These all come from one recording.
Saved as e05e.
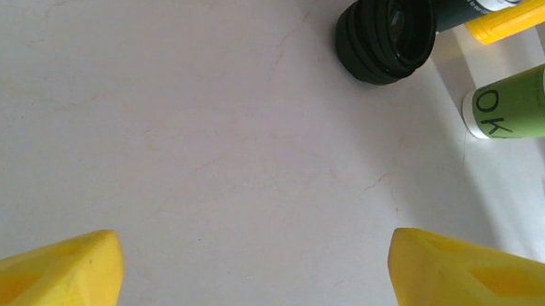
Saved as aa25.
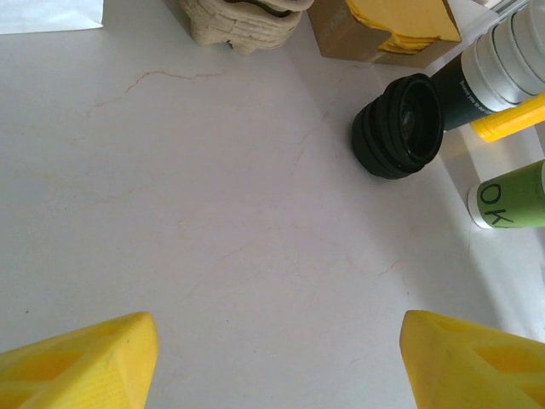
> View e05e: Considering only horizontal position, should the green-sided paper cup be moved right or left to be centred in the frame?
left
